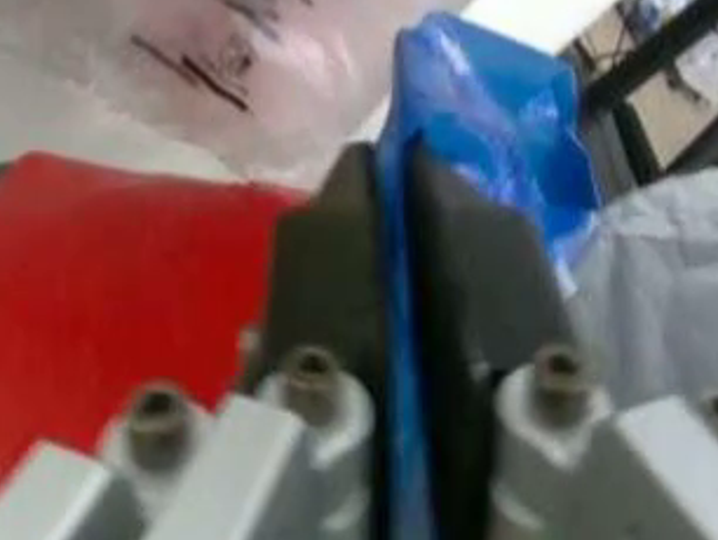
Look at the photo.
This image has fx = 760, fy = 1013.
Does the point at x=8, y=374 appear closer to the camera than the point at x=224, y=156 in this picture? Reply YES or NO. YES
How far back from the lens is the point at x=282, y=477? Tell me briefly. 7.7 centimetres or so.
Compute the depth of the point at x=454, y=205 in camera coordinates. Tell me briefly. The depth is 11.9 centimetres.
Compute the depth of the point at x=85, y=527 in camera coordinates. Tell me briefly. That's 7.5 centimetres.
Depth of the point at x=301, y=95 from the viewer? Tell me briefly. The depth is 37.4 centimetres.
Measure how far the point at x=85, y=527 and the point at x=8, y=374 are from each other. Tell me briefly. 15.6 centimetres or so.
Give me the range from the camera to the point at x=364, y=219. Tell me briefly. Maybe 12.1 centimetres.
